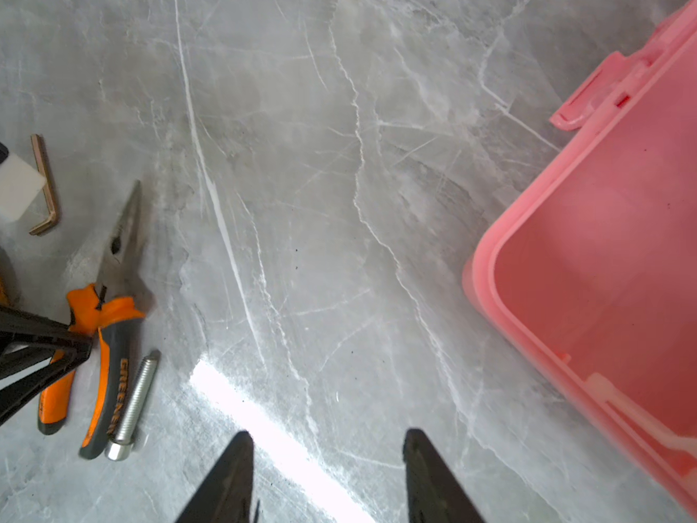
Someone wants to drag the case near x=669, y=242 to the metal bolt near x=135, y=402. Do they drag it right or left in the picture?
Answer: left
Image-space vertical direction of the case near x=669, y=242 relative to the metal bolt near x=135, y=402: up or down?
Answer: up
